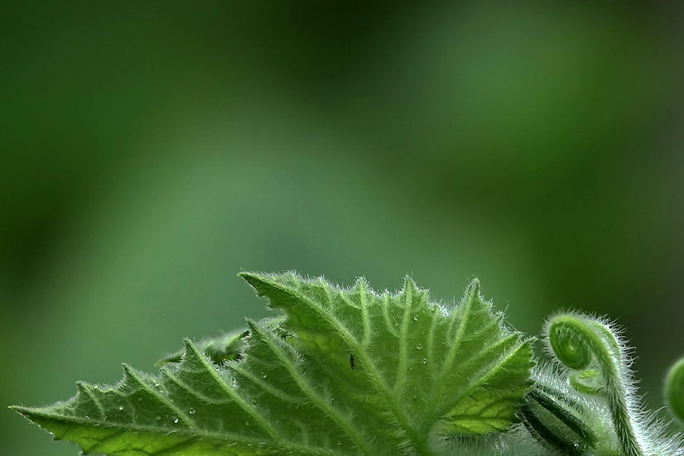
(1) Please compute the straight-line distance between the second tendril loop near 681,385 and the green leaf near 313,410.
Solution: Roughly 0.059 m.
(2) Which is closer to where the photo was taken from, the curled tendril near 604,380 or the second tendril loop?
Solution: the curled tendril
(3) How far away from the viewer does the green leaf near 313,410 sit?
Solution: Around 0.156 m.
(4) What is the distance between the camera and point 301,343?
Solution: It's 0.156 m away.
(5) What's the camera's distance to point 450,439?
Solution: 0.157 m from the camera.
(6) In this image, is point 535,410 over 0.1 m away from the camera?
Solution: yes
